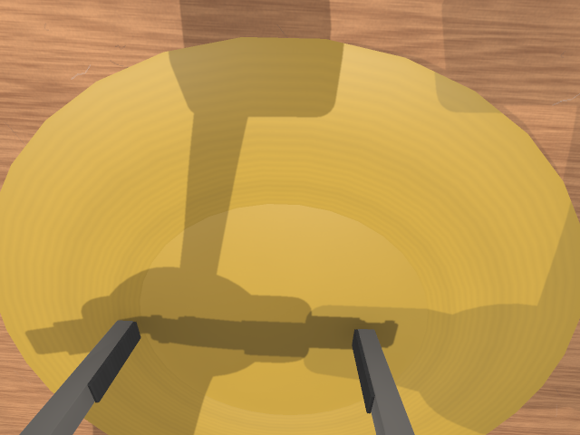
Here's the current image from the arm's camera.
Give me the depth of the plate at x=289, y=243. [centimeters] 10.8 cm.
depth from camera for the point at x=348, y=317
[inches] 4.9 in.
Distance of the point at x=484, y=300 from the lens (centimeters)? 10.9 cm.
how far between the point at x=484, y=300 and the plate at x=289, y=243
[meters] 0.084 m.
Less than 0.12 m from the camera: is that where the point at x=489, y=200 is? Yes.
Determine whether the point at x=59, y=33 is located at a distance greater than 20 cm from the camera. No.
